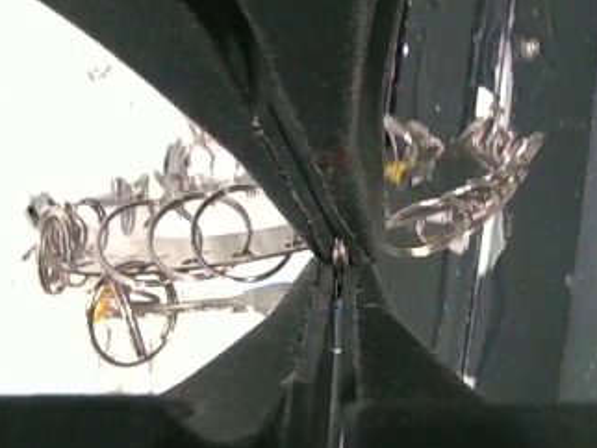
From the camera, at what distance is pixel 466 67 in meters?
0.399

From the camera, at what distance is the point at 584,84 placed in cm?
41.1

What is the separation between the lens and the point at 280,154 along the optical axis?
0.109 meters

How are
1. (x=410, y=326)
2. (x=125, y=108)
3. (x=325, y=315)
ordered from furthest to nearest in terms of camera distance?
(x=410, y=326) > (x=125, y=108) > (x=325, y=315)

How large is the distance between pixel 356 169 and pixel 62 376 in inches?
11.61

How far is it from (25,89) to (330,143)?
290 mm

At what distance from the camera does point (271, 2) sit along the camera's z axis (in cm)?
7.6

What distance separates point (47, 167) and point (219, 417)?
0.312 metres

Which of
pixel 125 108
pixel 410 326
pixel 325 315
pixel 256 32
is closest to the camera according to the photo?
pixel 256 32

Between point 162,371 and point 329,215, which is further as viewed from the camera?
point 162,371

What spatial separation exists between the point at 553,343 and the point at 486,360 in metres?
0.044

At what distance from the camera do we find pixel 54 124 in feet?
1.179

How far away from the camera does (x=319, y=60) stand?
0.086 m

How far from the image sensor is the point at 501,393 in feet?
1.356

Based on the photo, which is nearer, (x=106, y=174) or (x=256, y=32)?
(x=256, y=32)

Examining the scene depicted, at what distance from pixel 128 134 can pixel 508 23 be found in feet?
0.712

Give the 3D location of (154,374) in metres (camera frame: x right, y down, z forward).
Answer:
(-0.071, 0.075, 0.377)

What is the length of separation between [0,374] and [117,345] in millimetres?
54

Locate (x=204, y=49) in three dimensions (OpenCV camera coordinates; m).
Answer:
(-0.011, -0.021, 0.086)

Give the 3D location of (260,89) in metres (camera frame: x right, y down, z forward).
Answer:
(-0.005, -0.018, 0.097)

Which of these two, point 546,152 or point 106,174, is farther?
point 546,152

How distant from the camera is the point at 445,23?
1.296 ft

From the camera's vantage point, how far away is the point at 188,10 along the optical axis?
78 millimetres
